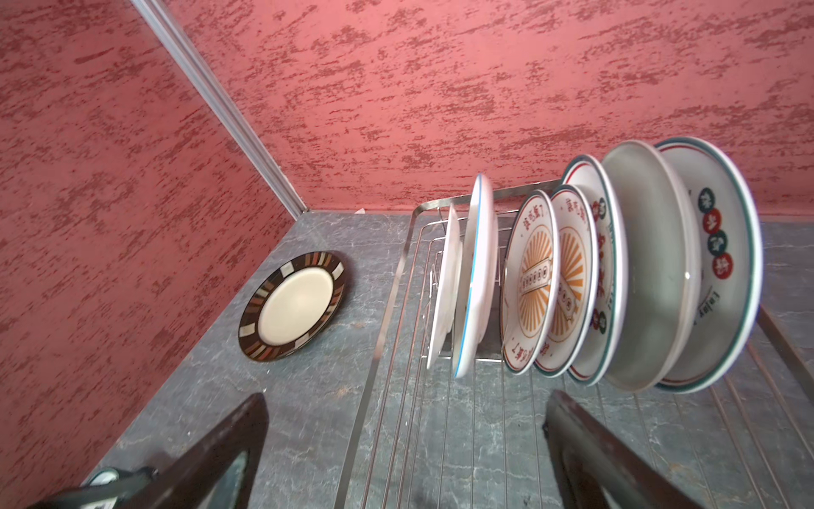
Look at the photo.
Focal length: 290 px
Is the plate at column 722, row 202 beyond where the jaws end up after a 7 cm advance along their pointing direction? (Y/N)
Y
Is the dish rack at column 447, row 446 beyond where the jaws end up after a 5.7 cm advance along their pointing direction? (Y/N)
Y
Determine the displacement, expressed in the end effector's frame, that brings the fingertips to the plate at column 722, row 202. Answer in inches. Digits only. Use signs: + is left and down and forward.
[-8.0, -1.2, 4.3]
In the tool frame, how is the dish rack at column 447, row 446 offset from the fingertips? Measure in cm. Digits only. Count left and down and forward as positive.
[-5.4, 24.2, 13.0]
